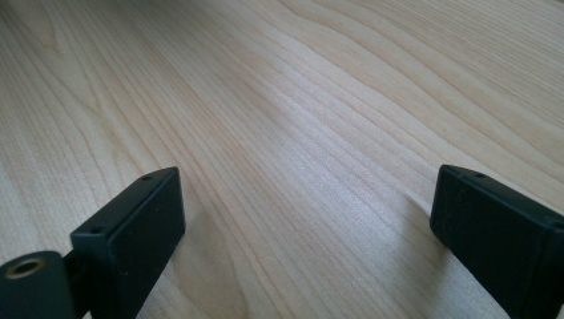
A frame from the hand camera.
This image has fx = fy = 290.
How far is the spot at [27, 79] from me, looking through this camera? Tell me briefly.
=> 13.1 cm or so.
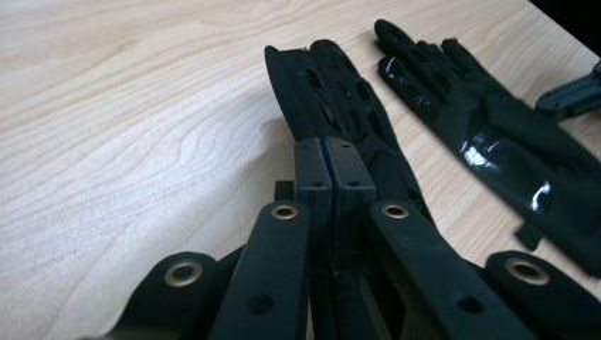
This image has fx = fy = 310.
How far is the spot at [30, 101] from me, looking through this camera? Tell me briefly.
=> 14.3 cm or so.
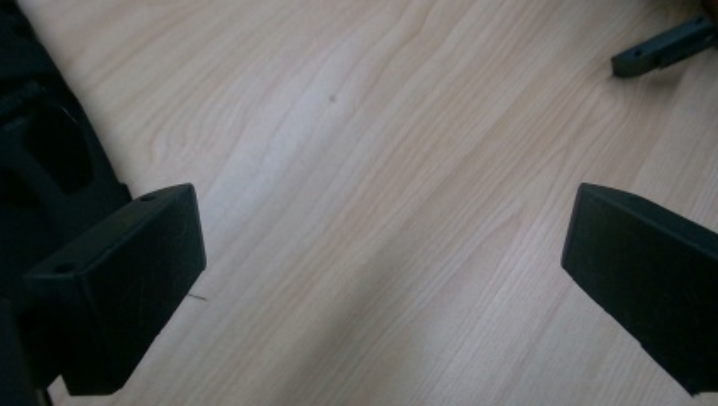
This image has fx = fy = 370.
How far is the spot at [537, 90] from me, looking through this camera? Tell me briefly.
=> 21.2 cm or so.
